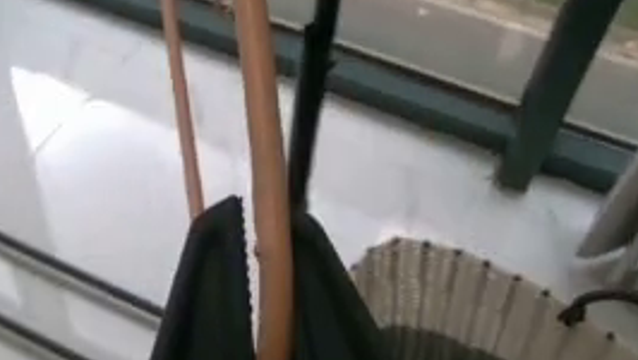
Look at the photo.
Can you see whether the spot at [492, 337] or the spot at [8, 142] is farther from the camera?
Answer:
spot at [8, 142]
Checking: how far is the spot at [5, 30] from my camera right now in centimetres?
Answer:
177
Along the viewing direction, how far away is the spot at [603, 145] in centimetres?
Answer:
164
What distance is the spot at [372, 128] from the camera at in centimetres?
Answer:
172
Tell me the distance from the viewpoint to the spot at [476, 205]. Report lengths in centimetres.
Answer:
163
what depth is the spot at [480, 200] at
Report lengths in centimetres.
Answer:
164
